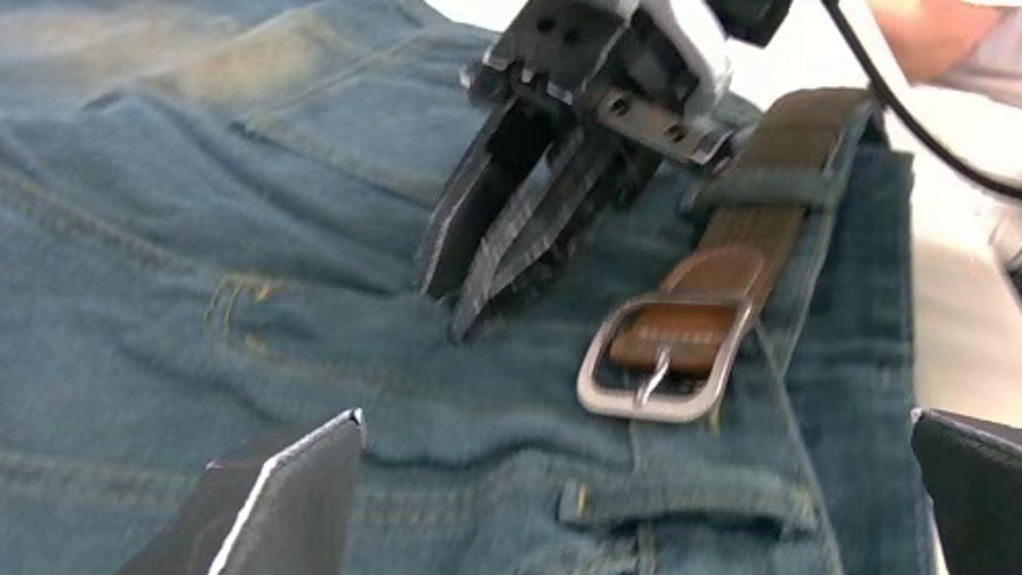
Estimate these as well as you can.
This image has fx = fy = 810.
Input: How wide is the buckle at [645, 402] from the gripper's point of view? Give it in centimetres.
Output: ~4.3 cm
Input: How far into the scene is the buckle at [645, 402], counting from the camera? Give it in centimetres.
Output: ~22.1 cm
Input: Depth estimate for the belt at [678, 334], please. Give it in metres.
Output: ~0.236 m
